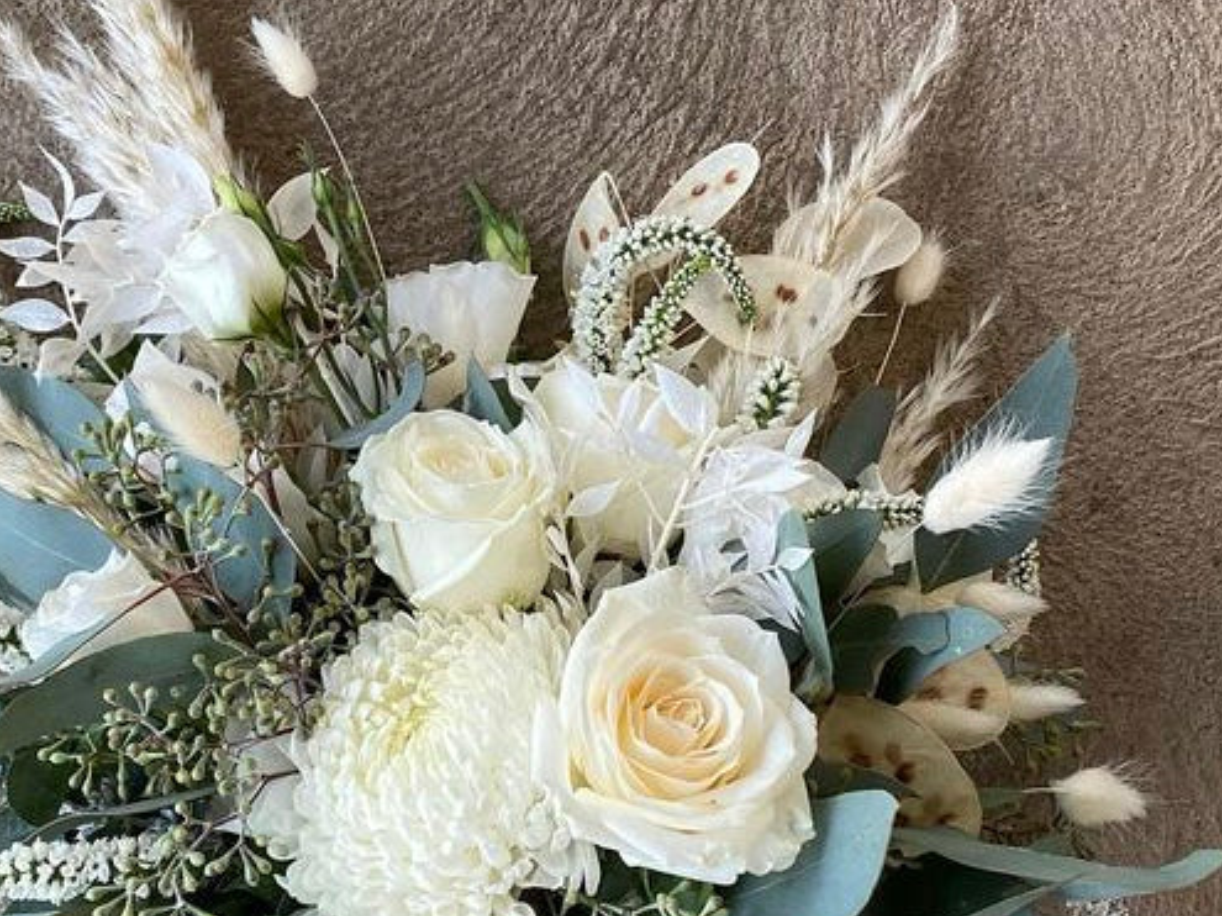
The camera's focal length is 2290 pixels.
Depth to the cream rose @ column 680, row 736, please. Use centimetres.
60.9
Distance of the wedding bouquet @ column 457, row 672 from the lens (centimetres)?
63.5
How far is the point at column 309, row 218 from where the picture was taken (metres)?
0.721
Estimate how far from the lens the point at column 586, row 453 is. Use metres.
0.651
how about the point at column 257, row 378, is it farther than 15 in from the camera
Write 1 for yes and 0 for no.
1
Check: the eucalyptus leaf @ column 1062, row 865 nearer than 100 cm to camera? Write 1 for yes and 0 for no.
1
